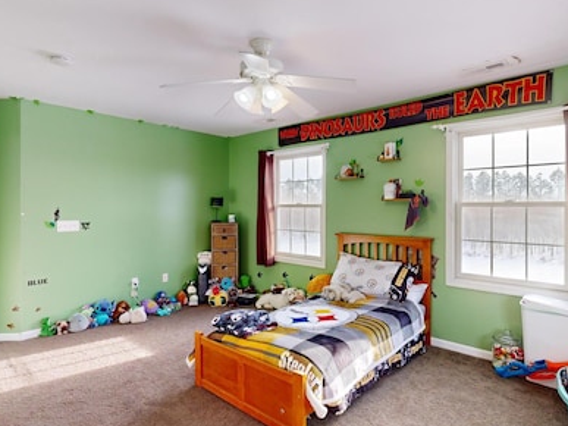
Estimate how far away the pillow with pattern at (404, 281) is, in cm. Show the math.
Endpoints: (411, 264), (393, 299)
True size ~ 38.0 cm
Apparent size = sqrt((411 - 393)**2 + (299 - 264)**2) = 39 px
Focal length ~ 370 px
Depth = focal length * true size / apparent size = 370 * 38.0 / 39 = 360.5 cm
